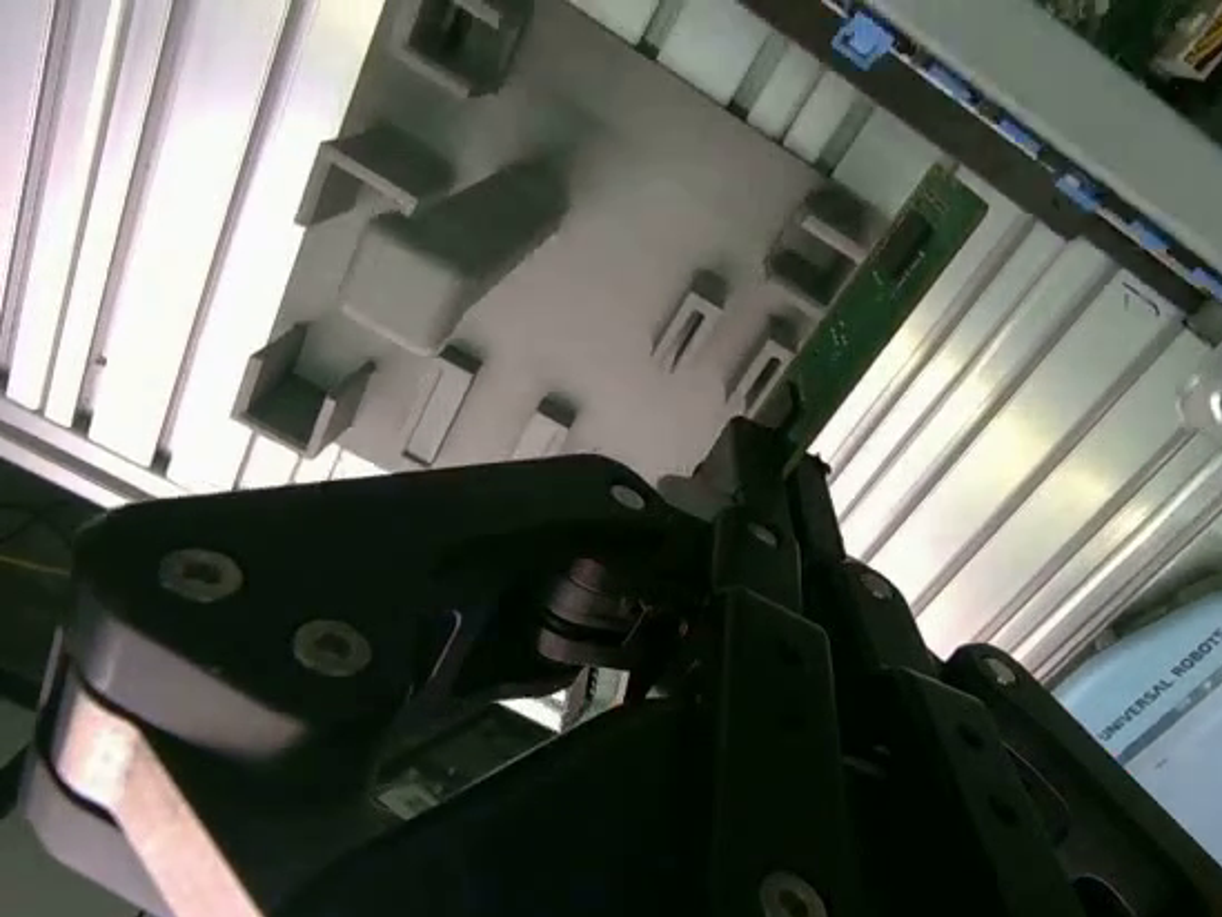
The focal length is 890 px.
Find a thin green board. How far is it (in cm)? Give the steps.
Pixel: (942, 212)
Endpoints: (785, 428), (963, 185)
Apparent span = √((963 - 785)² + (428 - 185)²) = 301 px
Physical span ≈ 5.3 cm
Distance = focal length · physical span / apparent span = 890 · 5.3 / 301 = 15.7 cm
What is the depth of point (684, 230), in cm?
35.3
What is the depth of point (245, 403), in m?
0.363
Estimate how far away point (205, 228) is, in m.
0.373
